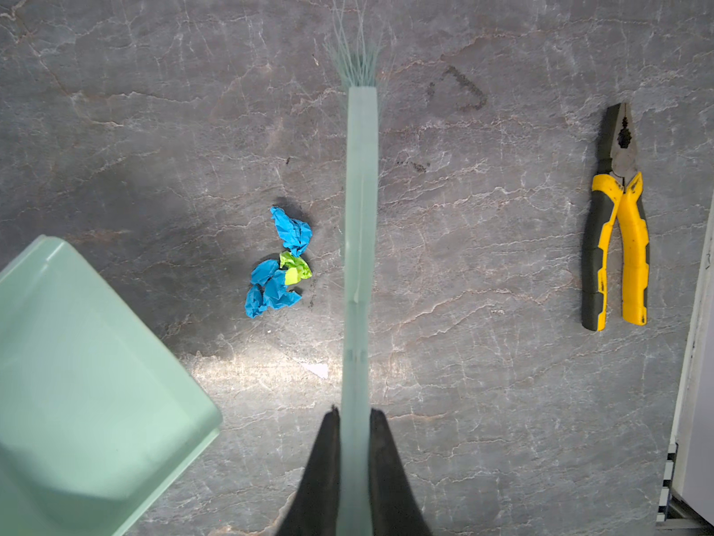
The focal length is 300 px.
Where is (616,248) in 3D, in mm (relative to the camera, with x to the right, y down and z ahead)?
(229, -16, 270)

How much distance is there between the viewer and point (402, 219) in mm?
256

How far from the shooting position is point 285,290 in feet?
0.837

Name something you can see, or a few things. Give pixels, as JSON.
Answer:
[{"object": "brush", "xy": [361, 232]}]

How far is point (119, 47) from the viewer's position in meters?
0.223

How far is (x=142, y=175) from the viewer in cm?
23.9

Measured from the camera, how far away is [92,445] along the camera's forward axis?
0.178 metres

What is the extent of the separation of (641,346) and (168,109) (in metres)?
0.459

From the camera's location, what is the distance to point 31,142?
0.757ft

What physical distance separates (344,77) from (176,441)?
26.3cm

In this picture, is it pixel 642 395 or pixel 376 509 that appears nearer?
pixel 376 509

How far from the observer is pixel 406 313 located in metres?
0.269

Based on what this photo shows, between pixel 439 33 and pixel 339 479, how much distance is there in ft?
0.925

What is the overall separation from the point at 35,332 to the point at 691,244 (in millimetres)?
504

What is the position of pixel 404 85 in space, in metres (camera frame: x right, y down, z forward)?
(0.038, -0.138, 0.239)

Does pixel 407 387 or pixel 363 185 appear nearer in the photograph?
pixel 363 185

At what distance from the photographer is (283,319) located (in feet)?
0.866

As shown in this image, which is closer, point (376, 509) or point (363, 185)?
point (376, 509)
